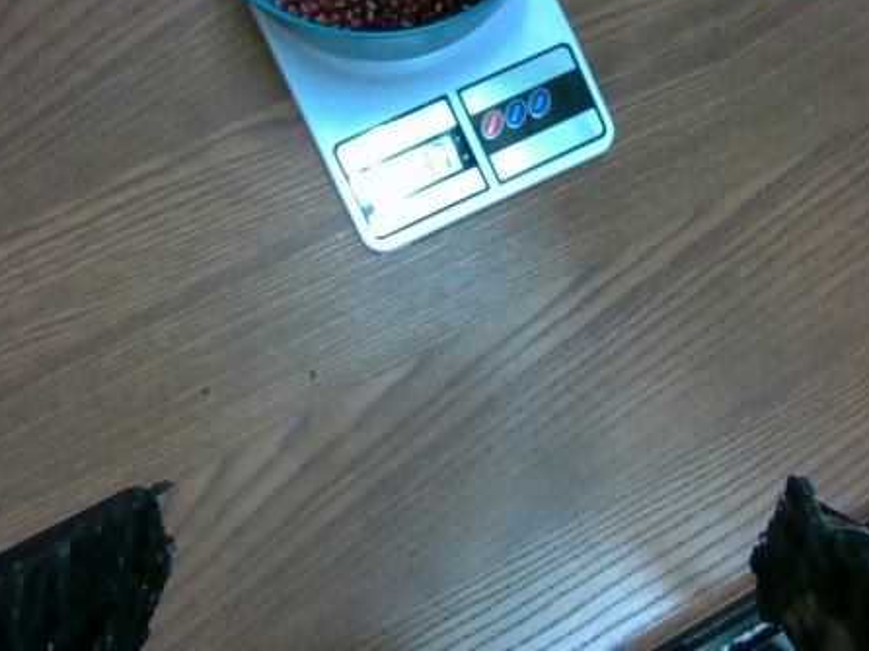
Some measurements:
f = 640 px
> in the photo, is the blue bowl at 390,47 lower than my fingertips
no
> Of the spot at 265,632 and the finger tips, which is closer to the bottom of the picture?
the spot at 265,632
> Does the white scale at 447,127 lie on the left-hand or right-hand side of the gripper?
left
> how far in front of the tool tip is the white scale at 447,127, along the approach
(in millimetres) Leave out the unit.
276
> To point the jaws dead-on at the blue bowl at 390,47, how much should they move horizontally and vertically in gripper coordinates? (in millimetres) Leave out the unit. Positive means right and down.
[-39, -50]
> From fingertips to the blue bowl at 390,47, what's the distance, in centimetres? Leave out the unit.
24.4
